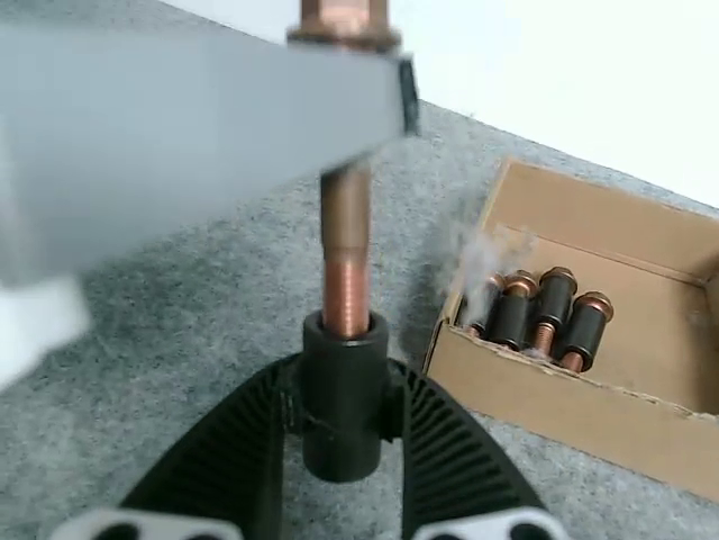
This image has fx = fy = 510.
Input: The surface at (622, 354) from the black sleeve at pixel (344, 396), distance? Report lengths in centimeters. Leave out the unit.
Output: 22.0
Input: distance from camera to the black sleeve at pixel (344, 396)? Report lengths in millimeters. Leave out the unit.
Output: 107
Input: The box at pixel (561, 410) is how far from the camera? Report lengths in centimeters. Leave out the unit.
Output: 21.4
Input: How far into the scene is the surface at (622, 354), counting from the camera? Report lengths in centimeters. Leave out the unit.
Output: 27.4
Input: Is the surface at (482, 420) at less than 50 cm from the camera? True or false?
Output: True
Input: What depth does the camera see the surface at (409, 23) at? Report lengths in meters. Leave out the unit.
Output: 0.464
